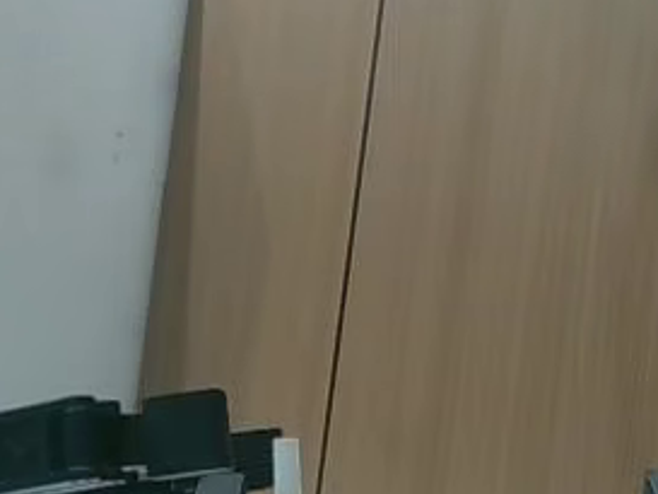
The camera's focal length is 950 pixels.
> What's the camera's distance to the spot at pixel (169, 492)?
About 25.9 centimeters from the camera.
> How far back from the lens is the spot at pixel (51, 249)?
The camera is 96.7 centimeters from the spot at pixel (51, 249).
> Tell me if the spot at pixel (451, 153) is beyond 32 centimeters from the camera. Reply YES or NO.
YES
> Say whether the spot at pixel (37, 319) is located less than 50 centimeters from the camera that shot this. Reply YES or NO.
NO
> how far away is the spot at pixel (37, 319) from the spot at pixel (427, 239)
Somewhere around 52.2 centimeters.
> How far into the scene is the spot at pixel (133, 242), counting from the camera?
I'd say 100.8 centimeters.
